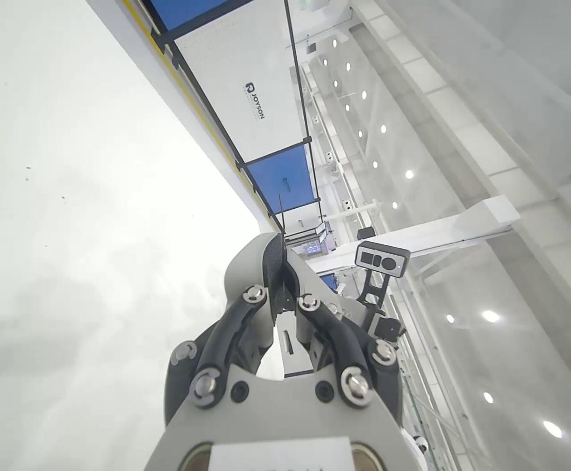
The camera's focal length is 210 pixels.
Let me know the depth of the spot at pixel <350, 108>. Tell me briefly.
Roughly 4.83 m from the viewpoint.
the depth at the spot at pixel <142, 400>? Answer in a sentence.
Its depth is about 0.21 m.
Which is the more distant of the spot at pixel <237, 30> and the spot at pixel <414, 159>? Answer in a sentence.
I think the spot at pixel <414, 159>.
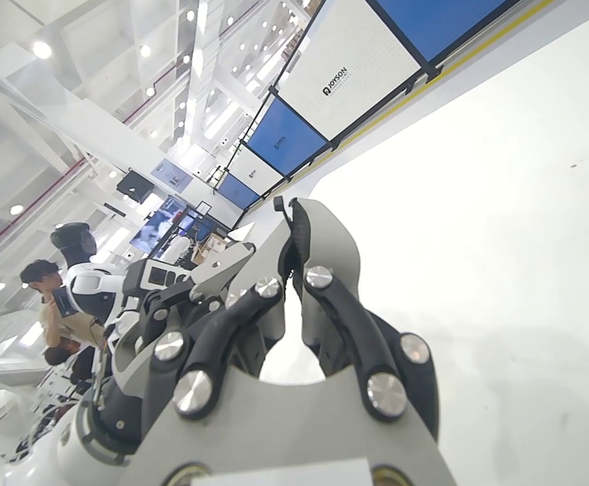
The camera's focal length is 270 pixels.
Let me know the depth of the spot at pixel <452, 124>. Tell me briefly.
Roughly 0.35 m from the viewpoint.
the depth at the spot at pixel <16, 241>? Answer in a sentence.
Its depth is about 4.28 m.
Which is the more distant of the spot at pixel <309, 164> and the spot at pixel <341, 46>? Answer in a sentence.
I think the spot at pixel <309, 164>.
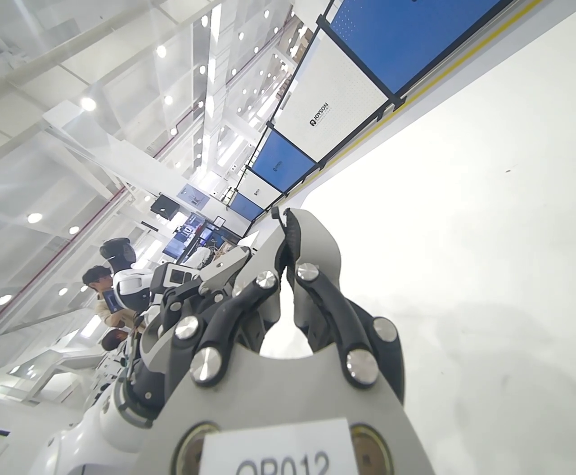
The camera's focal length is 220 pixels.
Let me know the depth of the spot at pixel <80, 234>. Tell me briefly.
Roughly 4.29 m from the viewpoint.
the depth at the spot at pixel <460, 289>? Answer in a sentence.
Its depth is about 0.17 m.
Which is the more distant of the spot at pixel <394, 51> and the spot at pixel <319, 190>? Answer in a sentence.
I think the spot at pixel <394, 51>.
